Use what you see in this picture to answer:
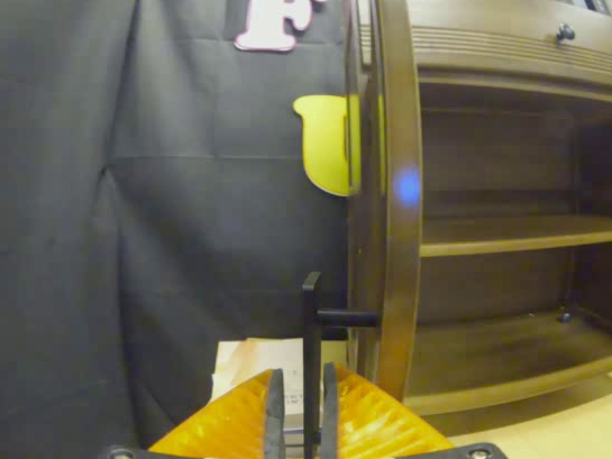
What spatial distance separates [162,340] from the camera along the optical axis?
3.096ft

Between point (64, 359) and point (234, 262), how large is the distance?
523 millimetres

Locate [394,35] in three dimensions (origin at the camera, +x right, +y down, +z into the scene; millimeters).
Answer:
(35, -84, 117)

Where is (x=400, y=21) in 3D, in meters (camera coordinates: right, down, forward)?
(0.038, -0.092, 0.116)

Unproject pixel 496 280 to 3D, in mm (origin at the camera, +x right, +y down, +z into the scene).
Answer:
(434, 140, 734)

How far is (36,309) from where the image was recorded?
22.41 inches

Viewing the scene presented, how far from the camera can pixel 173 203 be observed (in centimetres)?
90.5

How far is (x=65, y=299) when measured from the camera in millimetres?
652

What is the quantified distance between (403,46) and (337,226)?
797 millimetres

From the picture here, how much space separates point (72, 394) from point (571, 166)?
130.5 centimetres

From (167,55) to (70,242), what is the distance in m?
0.65

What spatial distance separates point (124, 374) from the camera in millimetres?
796

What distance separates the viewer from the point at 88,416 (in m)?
0.63

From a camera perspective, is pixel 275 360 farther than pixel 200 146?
No

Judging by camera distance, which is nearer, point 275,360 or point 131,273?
point 275,360

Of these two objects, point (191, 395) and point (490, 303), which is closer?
point (490, 303)

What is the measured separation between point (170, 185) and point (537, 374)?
957 millimetres

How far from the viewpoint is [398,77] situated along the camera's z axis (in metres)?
0.12

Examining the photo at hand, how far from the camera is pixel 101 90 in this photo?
30.64 inches

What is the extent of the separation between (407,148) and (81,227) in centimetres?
81.8

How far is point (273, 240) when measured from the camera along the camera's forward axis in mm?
922
